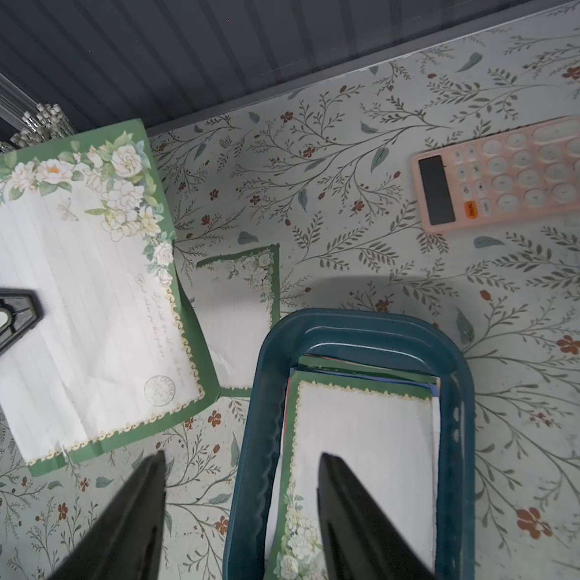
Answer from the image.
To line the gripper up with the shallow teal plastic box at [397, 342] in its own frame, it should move 0.133 m to the right and 0.082 m down.
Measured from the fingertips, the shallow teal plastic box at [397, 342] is 0.236 m away.
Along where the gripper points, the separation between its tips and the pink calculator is 0.247 m.
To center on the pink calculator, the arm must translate right.
